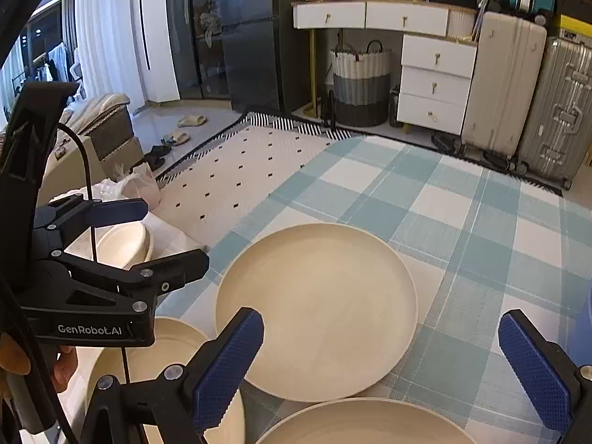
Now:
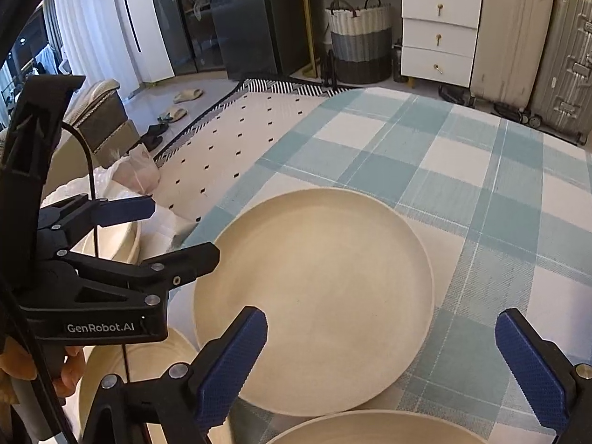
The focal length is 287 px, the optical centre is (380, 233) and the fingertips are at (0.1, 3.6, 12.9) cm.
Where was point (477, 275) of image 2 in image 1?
[454, 300]
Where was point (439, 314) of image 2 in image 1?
[421, 329]
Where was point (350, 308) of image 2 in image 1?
[347, 321]
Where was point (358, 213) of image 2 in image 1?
[356, 244]
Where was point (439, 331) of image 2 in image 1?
[421, 343]
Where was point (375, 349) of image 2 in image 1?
[368, 353]
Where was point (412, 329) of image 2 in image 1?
[399, 339]
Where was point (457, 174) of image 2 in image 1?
[441, 218]
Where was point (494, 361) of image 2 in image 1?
[469, 369]
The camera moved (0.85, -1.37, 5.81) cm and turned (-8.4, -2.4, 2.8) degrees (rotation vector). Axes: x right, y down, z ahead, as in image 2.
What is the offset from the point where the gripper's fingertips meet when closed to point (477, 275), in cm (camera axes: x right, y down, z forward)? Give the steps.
In image 1: (454, 300)
Lens distortion: too large to triangulate
Depth ≈ 25.2 cm
Right of the camera ≈ 8.9 cm
Down from the camera ≈ 3.9 cm
Offset = (right, down, depth) - fingertips = (8.9, 3.9, 25.2) - (0.1, 3.6, 12.9) = (8.8, 0.3, 12.3) cm
Is that point where the fingertips would close? no
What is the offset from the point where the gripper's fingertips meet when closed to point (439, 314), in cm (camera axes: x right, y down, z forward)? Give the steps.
In image 1: (421, 329)
Lens distortion: too large to triangulate
Depth ≈ 23.1 cm
Right of the camera ≈ 4.9 cm
Down from the camera ≈ 6.9 cm
Offset = (right, down, depth) - fingertips = (4.9, 6.9, 23.1) - (0.1, 3.6, 12.9) = (4.8, 3.3, 10.2) cm
Is that point where the fingertips would close? no
